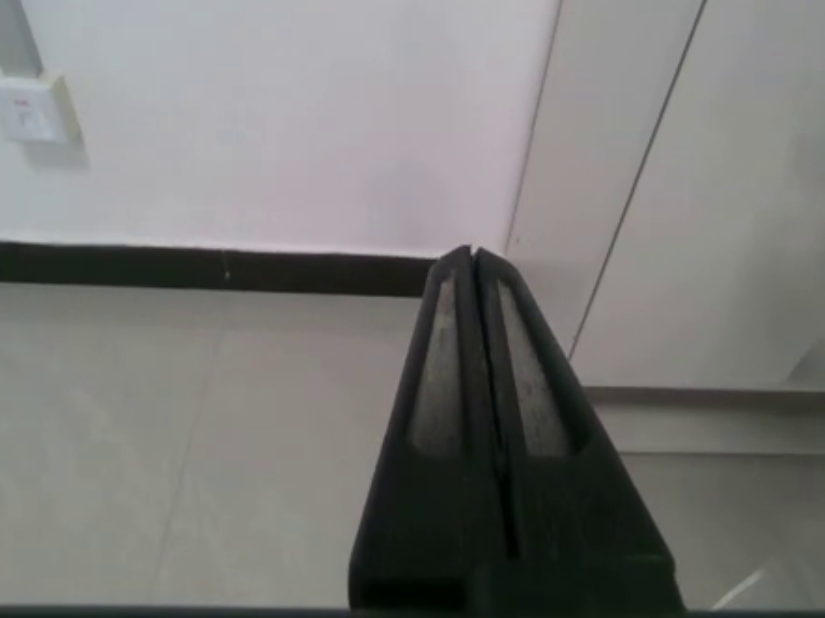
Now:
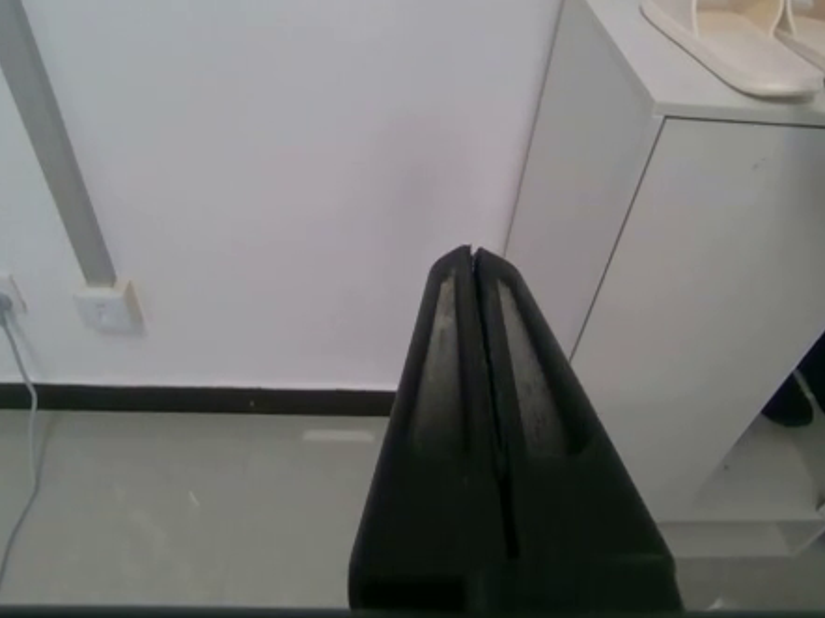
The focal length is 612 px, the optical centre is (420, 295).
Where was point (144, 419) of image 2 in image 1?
[92, 293]
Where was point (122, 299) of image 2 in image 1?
[50, 95]
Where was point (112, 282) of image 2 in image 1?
[38, 73]
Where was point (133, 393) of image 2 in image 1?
[76, 255]
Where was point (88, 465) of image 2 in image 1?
[15, 343]
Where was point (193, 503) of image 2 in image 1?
[147, 386]
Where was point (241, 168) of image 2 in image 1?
out of view
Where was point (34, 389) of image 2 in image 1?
out of view
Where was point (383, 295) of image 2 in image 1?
[393, 101]
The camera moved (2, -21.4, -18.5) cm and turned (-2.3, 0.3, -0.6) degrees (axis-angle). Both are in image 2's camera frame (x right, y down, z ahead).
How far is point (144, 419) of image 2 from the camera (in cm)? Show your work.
Match in image 1: (92, 293)
Lens distortion: small
Without the rotation = (92, 293) rotated by (2.3, -0.3, 0.6) degrees = (88, 265)
Shift in y = 265 - 419 = -154 px
Pixels from centre = 265 - 295 = -30 px
Depth = (focal length · move down - pixels from centre · move ahead) / shift = (612 · (-21.4) - (-30) · (-18.5)) / (-154) = (-13096.8 - 555) / (-154) = -13651.8 / (-154) = 88.6 cm
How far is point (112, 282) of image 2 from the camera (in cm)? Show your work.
Match in image 1: (38, 73)
Lens distortion: small
Without the rotation = (38, 73) rotated by (2.3, -0.3, 0.6) degrees = (30, 40)
Shift in y = 40 - 282 = -242 px
Pixels from centre = 40 - 295 = -255 px
Depth = (focal length · move down - pixels from centre · move ahead) / shift = (612 · (-21.4) - (-255) · (-18.5)) / (-242) = (-13096.8 - 4717.5) / (-242) = -17814.3 / (-242) = 73.6 cm
